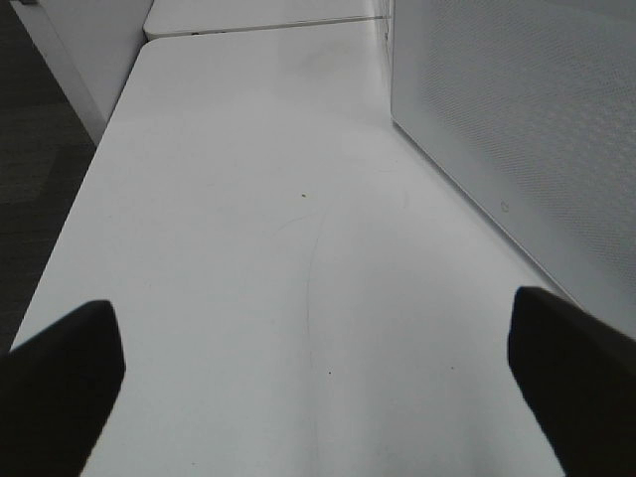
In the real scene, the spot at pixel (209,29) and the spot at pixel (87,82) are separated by 22.2 cm, point to point.
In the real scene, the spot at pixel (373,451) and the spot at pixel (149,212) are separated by 31.4 cm, point to point.
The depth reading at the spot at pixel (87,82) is 56.5 cm.
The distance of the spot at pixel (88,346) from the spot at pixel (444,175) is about 42.7 cm.
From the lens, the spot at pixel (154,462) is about 34.8 cm away.
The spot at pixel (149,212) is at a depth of 50.3 cm.
